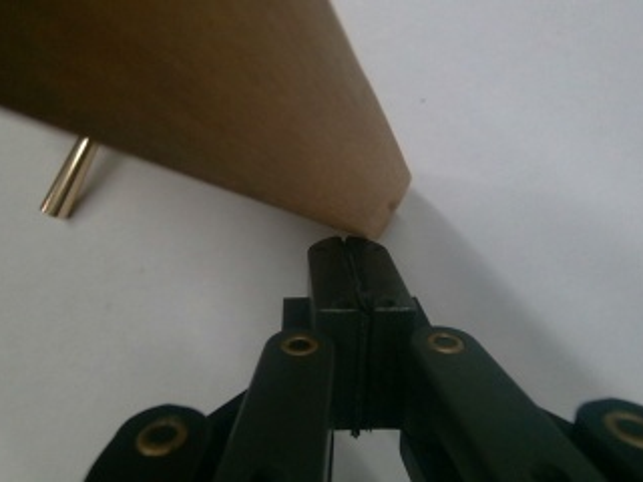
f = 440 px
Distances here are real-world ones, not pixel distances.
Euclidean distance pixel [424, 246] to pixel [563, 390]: 48 millimeters
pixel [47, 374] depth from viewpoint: 113 millimeters
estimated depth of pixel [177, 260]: 125 millimeters
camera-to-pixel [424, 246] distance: 123 millimeters
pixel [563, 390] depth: 107 millimeters
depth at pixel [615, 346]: 110 millimeters
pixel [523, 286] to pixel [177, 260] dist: 95 millimeters
